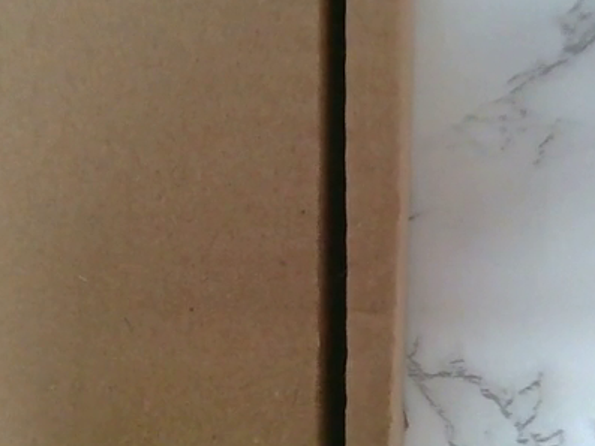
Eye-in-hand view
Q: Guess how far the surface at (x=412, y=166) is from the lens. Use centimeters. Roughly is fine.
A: approximately 13 cm
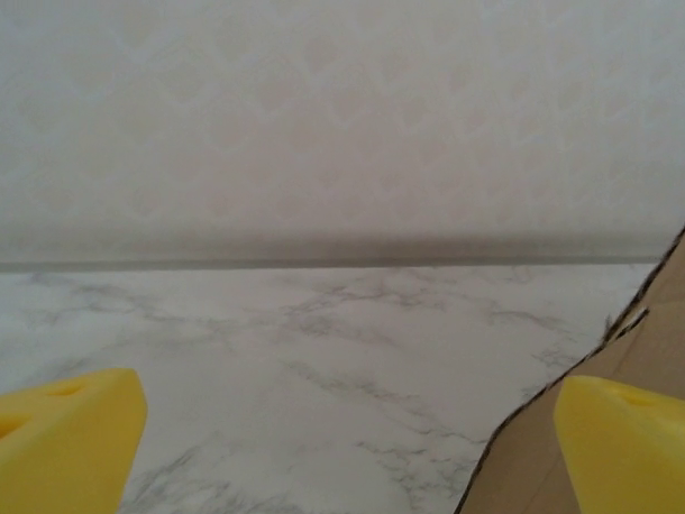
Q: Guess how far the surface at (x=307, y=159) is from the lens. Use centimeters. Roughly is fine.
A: approximately 39 cm
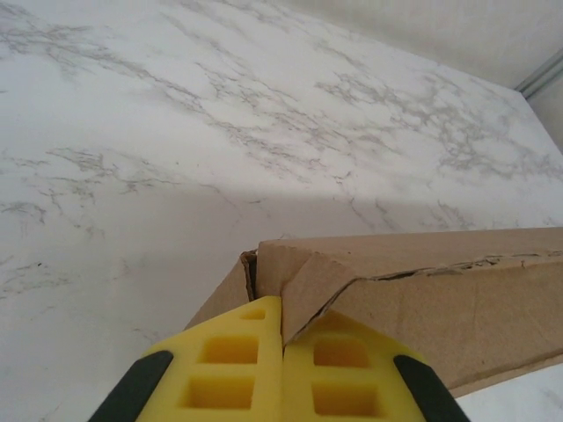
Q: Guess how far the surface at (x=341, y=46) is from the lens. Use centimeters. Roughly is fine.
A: approximately 53 cm
